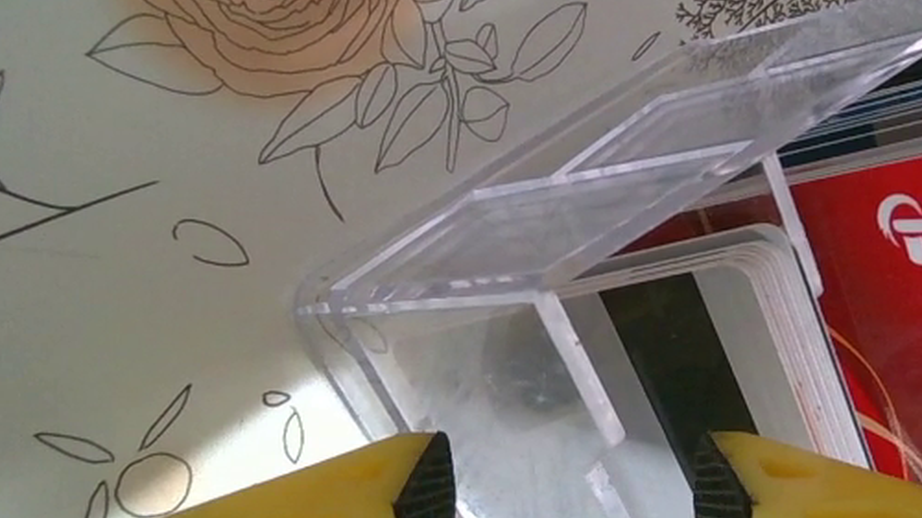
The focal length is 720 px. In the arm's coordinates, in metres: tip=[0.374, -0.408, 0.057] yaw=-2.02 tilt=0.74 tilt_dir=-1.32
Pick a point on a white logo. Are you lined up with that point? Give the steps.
White logo: at (921, 233)
Spot straight below the gripper: (456, 403)
Offset right in the picture: about 0.033 m
Offset up in the picture: about 0.029 m
Picture right, in the arm's axes = (cos(yaw), sin(yaw)) = (cos(-2.02), sin(-2.02)) = (-0.434, -0.901)
Picture up, in the arm's axes = (-sin(yaw), cos(yaw)) = (0.901, -0.434)
Move = offset right * picture right + offset up * picture up = 0.033 * (-0.434, -0.901) + 0.029 * (0.901, -0.434) = (0.012, -0.042) m
Goal = tip + move = (0.374, -0.408) + (0.012, -0.042) = (0.386, -0.450) m
Length of the move = sqrt(0.012^2 + (-0.042)^2) = 0.044 m
Lined up (within 0.02 m)? 0.044 >= 0.02, so no
